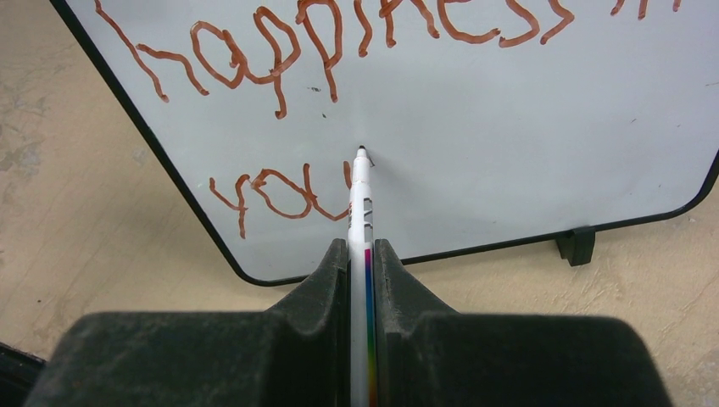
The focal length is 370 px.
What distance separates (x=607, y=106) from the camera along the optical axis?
0.178 meters

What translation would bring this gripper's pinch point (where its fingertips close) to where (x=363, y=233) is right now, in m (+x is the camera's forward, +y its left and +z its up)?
(-0.012, 0.000, 0.006)

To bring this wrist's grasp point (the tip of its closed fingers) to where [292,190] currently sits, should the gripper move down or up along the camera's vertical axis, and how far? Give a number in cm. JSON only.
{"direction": "up", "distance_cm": 2.6}

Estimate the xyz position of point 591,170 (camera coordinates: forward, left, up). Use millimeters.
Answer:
(202, -124, 22)

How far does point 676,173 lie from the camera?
0.206 meters

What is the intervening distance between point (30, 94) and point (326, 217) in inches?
13.59

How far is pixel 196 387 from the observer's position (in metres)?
0.031

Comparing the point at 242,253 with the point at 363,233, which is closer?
the point at 363,233

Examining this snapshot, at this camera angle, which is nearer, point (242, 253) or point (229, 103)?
point (229, 103)

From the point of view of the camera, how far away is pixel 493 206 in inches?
8.54

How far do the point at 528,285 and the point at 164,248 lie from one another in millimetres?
284

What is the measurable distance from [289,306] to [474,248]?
179 millimetres

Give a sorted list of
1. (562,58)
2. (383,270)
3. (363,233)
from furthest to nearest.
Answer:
(562,58)
(363,233)
(383,270)

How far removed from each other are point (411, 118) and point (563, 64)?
7.2 centimetres

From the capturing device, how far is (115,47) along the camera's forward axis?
0.157 metres

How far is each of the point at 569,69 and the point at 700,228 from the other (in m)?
0.179

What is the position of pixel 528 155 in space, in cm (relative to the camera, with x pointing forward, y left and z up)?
(19.5, -8.6, 2.9)

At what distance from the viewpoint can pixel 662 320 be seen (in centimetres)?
24.2

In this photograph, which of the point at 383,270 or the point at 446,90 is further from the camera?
the point at 446,90

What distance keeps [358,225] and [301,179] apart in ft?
0.244

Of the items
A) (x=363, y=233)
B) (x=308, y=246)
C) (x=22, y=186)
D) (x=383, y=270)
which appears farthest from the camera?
(x=22, y=186)

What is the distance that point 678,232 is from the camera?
0.827 feet

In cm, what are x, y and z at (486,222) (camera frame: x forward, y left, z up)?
(22.5, -7.3, -0.8)

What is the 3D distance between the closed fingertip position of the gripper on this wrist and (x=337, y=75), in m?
0.079

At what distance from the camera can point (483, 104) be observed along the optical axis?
6.97 inches

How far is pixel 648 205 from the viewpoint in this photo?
0.219 m

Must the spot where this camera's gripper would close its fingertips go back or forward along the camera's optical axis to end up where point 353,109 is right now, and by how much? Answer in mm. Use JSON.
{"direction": "forward", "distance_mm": 28}
